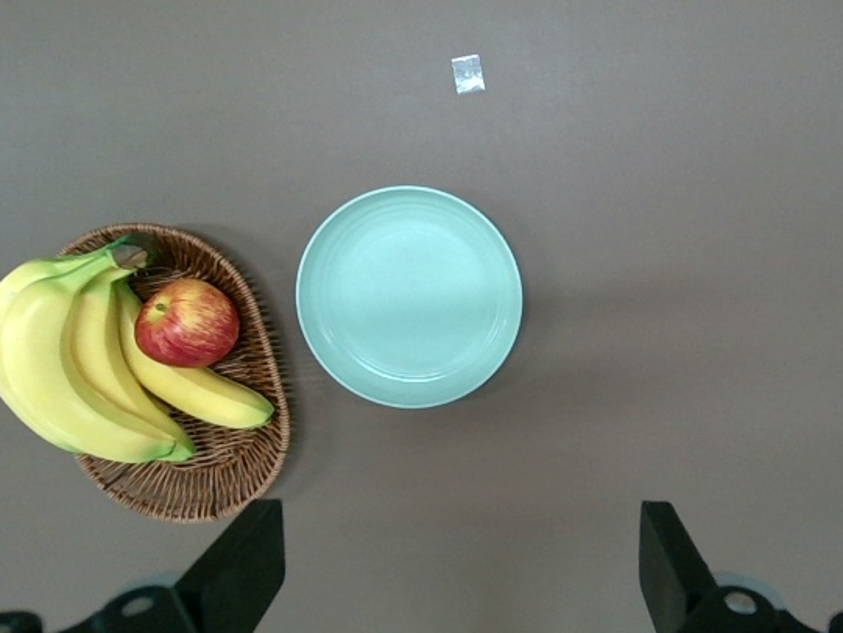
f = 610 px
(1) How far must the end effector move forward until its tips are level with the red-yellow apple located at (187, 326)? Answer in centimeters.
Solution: Around 31.5 cm to go.
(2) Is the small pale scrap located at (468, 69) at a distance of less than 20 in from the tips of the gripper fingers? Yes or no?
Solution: Yes.
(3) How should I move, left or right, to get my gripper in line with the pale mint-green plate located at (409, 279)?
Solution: Pretty sure it's left.
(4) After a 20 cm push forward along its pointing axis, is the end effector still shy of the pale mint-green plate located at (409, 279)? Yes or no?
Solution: Yes.
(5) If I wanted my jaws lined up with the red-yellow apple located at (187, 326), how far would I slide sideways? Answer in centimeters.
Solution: 24.0 cm to the left, roughly.
